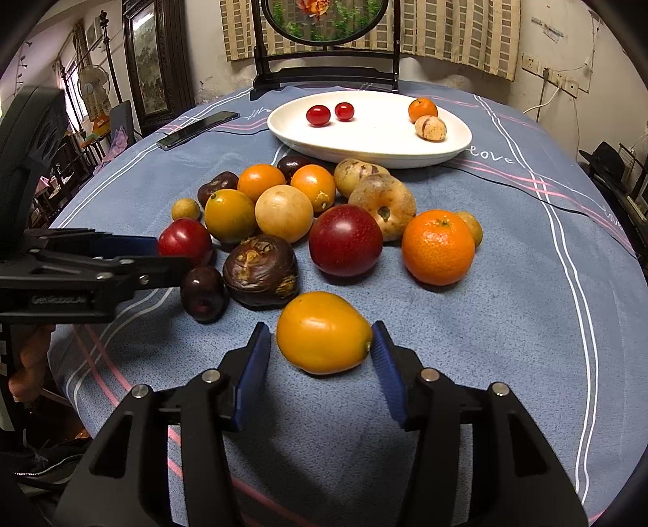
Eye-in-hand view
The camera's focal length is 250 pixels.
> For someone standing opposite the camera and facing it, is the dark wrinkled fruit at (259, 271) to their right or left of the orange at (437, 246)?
right
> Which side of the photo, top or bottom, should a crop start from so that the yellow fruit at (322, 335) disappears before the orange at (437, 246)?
bottom
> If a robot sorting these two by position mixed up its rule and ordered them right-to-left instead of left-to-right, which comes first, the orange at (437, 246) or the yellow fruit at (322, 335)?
the orange
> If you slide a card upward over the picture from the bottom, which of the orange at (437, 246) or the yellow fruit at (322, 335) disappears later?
the orange
